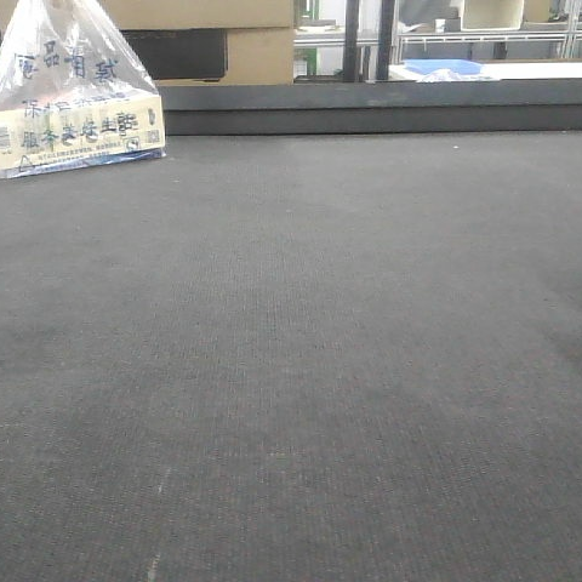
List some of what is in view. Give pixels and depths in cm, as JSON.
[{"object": "clear plastic bag with box", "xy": [51, 103], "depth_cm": 76.7}, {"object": "large cardboard box", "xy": [260, 34], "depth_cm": 97.4}]
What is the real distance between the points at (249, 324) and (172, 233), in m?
0.199
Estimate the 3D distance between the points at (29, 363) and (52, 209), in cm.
33.3
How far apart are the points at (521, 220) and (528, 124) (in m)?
0.462
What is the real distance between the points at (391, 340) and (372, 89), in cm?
69.0
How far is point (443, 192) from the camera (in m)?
0.674
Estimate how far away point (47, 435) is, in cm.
29.4
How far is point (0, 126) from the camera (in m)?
0.751
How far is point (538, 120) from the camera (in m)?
0.959
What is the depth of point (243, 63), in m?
0.993
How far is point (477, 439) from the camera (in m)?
0.289
